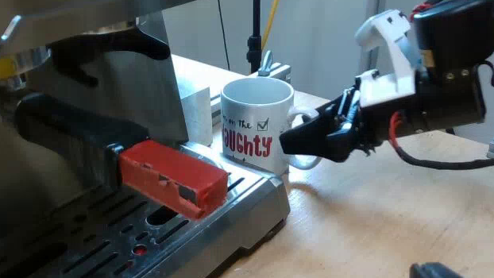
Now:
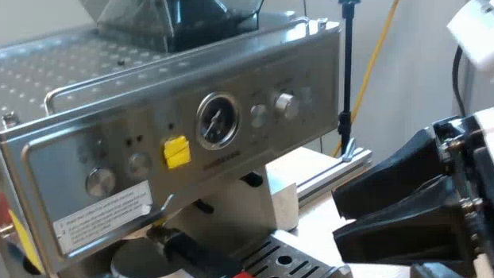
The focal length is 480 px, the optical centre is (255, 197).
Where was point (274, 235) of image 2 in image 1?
[185, 146]
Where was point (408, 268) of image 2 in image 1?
[343, 183]
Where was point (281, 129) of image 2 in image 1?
out of view
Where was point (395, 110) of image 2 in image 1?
[305, 39]
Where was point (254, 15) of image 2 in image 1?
out of view
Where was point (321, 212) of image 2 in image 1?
hidden
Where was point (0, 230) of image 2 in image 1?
out of view
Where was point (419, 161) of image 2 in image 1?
out of view
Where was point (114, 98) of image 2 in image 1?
out of view
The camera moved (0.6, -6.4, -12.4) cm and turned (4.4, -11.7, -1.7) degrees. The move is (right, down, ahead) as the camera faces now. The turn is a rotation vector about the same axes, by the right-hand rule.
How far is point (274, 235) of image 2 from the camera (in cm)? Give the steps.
In image 1: (185, 146)
Lens distortion: small
Corrected for the turn = (185, 146) rotated by (-4.4, 11.7, 1.7) degrees = (285, 183)
Shift in y = 183 − 235 = -52 px
Pixels from centre = 183 − 197 = -14 px
Depth = (focal length × move down − pixels from centre × move ahead) ÷ shift = (480 × (-6.4) − (-14) × (-12.4)) ÷ (-52) = (-3072 − 173.6) ÷ (-52) = -3245.6 ÷ (-52) = 62.4 cm
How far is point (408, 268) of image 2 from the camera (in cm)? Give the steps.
In image 1: (343, 183)
Lens distortion: small
Corrected for the turn = (343, 183) rotated by (-4.4, 11.7, 1.7) degrees = (450, 225)
Shift in y = 225 − 268 = -43 px
Pixels from centre = 225 − 197 = 28 px
Depth = (focal length × move down − pixels from centre × move ahead) ÷ shift = (480 × (-6.4) − 28 × (-12.4)) ÷ (-43) = (-3072 − (-347.2)) ÷ (-43) = -2724.8 ÷ (-43) = 63.4 cm
